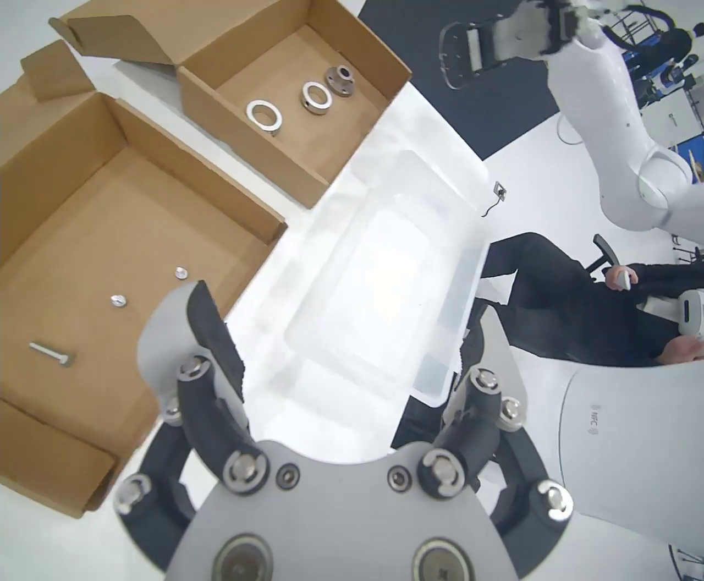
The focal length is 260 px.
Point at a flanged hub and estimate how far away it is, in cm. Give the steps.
Location: (339, 76)
Opposite edges: (337, 67), (343, 96)
Span in the image = √((343 - 337)² + (96 - 67)²) = 30 px
Actual span ≈ 4.6 cm
Distance = focal length × actual span / span in the image = 260 × 4.6 / 30 = 39.9 cm
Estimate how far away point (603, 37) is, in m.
0.289
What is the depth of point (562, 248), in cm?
220.3
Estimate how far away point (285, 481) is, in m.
0.057
